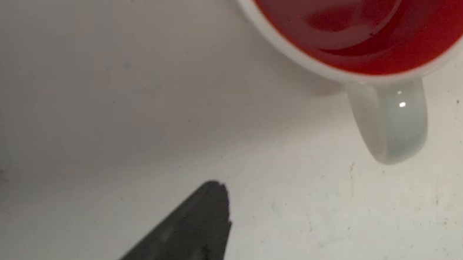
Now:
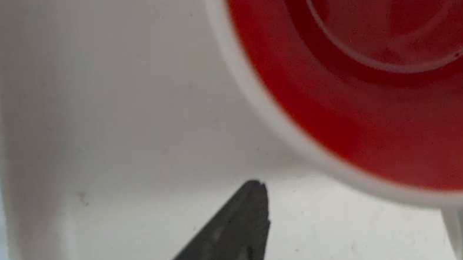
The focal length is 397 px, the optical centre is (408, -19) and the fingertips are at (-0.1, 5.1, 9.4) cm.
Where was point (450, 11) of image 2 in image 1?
[364, 0]
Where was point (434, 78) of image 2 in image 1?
[359, 49]
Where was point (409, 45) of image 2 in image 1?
[332, 25]
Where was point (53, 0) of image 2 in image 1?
out of view
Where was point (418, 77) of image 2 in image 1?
[348, 49]
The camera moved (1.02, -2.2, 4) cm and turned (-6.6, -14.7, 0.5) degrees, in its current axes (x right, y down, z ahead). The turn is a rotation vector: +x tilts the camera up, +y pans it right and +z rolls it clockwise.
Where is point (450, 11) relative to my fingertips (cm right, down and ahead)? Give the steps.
Match in image 1: (364, 0)
Lens distortion: small
Without the rotation = (364, 0) rotated by (6.6, 14.7, -0.5) degrees = (467, -46)
Disparity in y = -46 - 11 = -57 px
Pixels from centre = -46 - (-19) = -27 px
Depth = (focal length * move down - pixels from centre * move ahead) / disparity = (397 * (-2.2) - (-27) * 4) / (-57) = (-873.4 - (-108)) / (-57) = -765.4 / (-57) = 13.4 cm
Right of the camera = (x - centre x) * depth / focal length = (450 - 408) * 13.4 / 397 = 1.4 cm
Down from the camera = (y - centre y) * depth / focal length = (11 - (-19)) * 13.4 / 397 = 1.0 cm
Offset = (right, down, depth) - fingertips = (1.4, 1.0, 13.4) - (-0.1, 5.1, 9.4) = (1.5, -4.1, 4.0) cm
Between the fingers? no
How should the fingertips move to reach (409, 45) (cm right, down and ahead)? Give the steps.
Match in image 1: (332, 25)
Lens distortion: small
Without the rotation = (332, 25) rotated by (6.6, 14.7, -0.5) degrees = (435, -21)
Disparity in y = -21 - 45 = -66 px
Pixels from centre = -21 - (-19) = -2 px
Depth = (focal length * move down - pixels from centre * move ahead) / disparity = (397 * (-2.2) - (-2) * 4) / (-66) = (-873.4 - (-8)) / (-66) = -865.4 / (-66) = 13.1 cm
Right of the camera = (x - centre x) * depth / focal length = (409 - 408) * 13.1 / 397 = 0.0 cm
Down from the camera = (y - centre y) * depth / focal length = (45 - (-19)) * 13.1 / 397 = 2.1 cm
Offset = (right, down, depth) - fingertips = (0.0, 2.1, 13.1) - (-0.1, 5.1, 9.4) = (0.1, -3.0, 3.7) cm
Between the fingers? no
